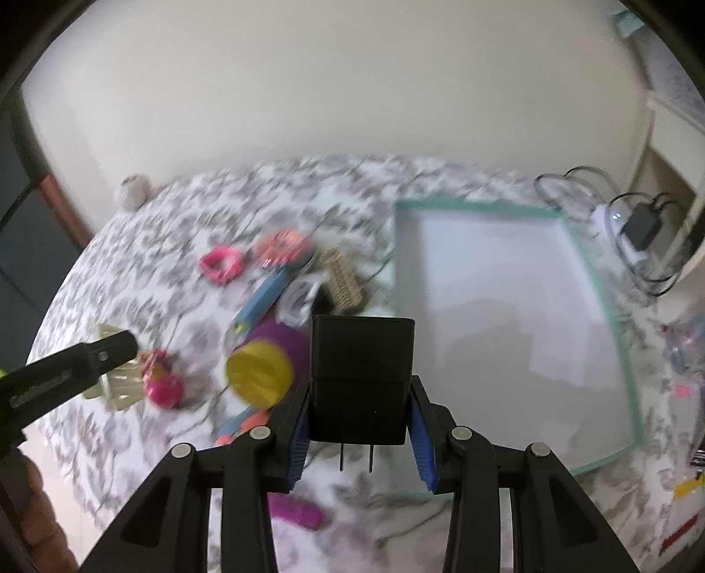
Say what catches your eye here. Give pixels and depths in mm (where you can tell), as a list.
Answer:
- magenta comb [295, 513]: 150 mm
- tan brick [341, 282]: 254 mm
- black plug adapter [361, 352]: 102 mm
- charger [638, 229]

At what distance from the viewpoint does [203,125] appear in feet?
1.441

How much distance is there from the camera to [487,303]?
0.236 m

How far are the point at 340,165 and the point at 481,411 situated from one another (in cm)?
42.2

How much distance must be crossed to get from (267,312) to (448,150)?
1.394 ft

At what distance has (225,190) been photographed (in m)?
0.435

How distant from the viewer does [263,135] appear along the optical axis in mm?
455

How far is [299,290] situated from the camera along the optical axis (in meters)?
0.265

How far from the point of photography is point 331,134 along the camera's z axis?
1.428 ft

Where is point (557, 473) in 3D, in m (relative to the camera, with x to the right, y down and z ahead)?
(0.056, 0.045, 0.050)

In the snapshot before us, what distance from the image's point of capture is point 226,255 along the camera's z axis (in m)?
0.316

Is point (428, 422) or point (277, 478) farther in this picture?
point (428, 422)

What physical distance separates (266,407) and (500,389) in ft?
0.586

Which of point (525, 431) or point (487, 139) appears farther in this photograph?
point (487, 139)

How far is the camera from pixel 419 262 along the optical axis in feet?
0.893

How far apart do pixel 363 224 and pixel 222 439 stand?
10.79 inches

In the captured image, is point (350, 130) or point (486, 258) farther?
point (350, 130)

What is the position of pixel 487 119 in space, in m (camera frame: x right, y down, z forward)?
(0.226, -0.333, 0.345)
